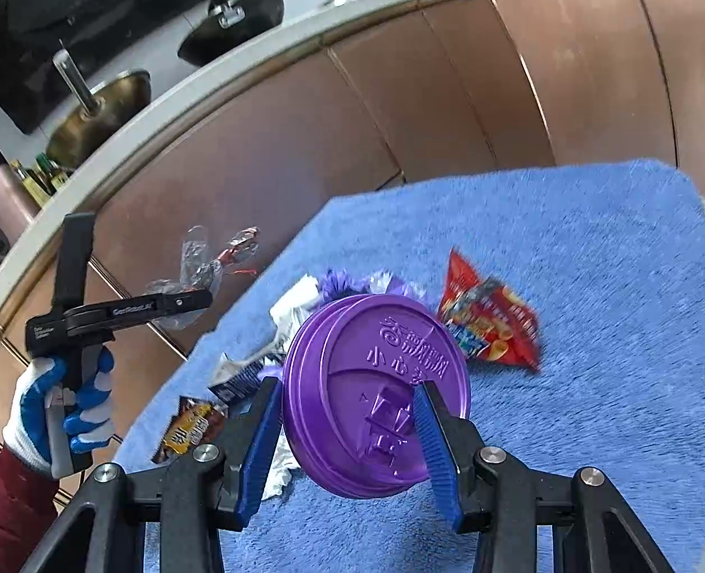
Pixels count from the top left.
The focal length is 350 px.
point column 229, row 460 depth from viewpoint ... 7.2 cm
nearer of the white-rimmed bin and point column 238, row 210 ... not found
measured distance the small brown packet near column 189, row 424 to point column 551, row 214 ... 40.1 cm
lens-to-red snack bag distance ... 20.7 cm
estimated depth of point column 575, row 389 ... 17.1 cm
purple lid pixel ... column 374, row 394
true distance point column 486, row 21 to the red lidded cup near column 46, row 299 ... not in the image
